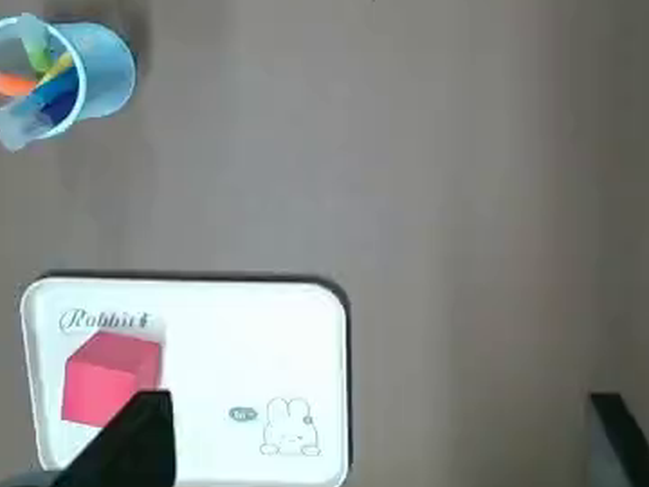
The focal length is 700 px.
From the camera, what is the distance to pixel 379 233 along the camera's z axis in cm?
63.0

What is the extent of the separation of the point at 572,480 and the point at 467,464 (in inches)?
4.04

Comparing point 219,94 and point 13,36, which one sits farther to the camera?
point 219,94

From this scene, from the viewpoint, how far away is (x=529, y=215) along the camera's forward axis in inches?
23.72

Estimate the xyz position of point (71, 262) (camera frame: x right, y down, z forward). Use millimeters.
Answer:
(-231, 15, 688)

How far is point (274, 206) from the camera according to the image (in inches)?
25.15

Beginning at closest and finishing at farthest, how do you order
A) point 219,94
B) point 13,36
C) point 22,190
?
point 13,36 < point 219,94 < point 22,190

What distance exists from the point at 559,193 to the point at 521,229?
0.046 m

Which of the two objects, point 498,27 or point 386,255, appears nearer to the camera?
point 498,27

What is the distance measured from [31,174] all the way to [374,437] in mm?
400

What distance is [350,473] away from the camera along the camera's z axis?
0.709 meters

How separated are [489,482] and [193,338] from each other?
0.317 metres

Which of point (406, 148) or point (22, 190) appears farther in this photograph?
point (22, 190)

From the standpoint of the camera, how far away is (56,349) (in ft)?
2.350

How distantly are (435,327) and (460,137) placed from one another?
7.00 inches

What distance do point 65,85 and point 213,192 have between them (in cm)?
14.9

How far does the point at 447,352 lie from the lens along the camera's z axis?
2.145 feet

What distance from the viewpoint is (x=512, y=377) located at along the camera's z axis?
65.0 centimetres

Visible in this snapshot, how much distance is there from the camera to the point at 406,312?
2.128 feet

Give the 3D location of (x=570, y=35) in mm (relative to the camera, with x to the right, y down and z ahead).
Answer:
(205, -174, 551)

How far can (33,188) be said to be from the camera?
67.2 centimetres

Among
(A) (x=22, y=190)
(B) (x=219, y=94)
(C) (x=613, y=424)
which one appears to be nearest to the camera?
(C) (x=613, y=424)

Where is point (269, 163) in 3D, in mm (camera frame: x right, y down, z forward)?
(-47, -72, 628)
